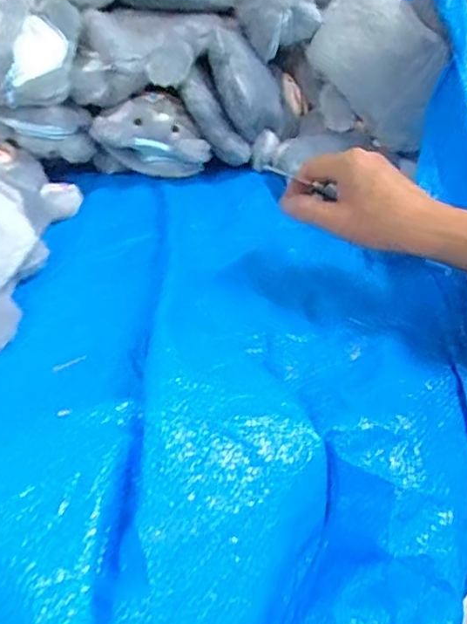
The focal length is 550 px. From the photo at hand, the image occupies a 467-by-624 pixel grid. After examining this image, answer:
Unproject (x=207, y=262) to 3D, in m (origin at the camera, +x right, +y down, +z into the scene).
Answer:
(-0.022, -0.043, 0.476)

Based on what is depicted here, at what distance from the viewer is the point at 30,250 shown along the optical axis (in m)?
0.432

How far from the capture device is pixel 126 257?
0.488m

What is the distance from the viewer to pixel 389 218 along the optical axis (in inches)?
14.11

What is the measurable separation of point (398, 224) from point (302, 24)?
301 millimetres

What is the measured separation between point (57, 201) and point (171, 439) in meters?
0.352

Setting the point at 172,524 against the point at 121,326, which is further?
the point at 121,326

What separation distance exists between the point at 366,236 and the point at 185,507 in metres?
0.216

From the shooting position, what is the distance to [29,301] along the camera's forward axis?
17.08 inches

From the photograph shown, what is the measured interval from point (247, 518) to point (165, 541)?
0.130ft

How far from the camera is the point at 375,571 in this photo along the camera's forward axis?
11.03 inches

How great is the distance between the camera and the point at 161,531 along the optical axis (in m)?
0.250

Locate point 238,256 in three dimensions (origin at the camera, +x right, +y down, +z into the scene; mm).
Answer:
(4, -50, 490)

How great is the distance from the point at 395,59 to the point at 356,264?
0.235m

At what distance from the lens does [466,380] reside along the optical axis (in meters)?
0.348

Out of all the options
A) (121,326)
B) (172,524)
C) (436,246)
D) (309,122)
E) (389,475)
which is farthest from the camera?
(309,122)

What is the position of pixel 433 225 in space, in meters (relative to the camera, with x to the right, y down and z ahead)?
(0.129, -0.055, 0.348)

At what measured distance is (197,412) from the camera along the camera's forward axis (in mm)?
280

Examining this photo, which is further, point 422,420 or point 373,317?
point 373,317

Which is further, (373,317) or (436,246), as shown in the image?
(373,317)

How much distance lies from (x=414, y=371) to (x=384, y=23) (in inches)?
14.40

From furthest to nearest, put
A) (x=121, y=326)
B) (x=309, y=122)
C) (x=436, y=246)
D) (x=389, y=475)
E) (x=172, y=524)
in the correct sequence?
(x=309, y=122)
(x=121, y=326)
(x=436, y=246)
(x=389, y=475)
(x=172, y=524)

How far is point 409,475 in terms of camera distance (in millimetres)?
287
